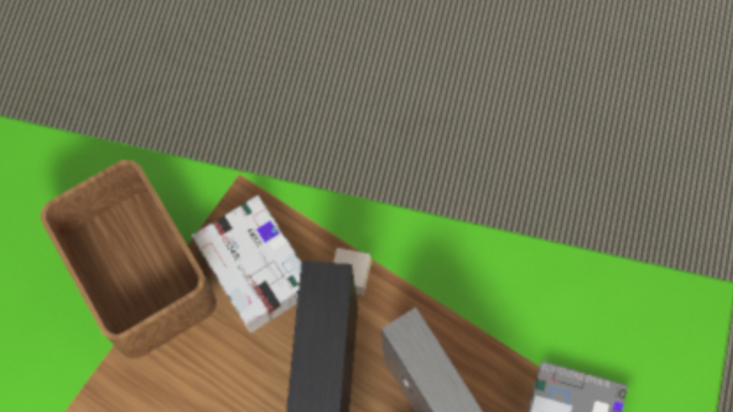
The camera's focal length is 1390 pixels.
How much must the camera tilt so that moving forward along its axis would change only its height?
17 degrees

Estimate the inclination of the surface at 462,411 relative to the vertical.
90 degrees

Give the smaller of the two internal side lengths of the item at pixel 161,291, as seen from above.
0.07 m

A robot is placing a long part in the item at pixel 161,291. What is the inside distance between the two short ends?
0.10 m

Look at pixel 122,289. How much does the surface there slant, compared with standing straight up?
90 degrees

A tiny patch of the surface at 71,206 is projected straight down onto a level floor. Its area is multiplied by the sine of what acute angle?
0 degrees

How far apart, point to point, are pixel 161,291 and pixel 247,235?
0.08 m

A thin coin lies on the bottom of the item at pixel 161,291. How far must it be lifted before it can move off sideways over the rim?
0.06 m

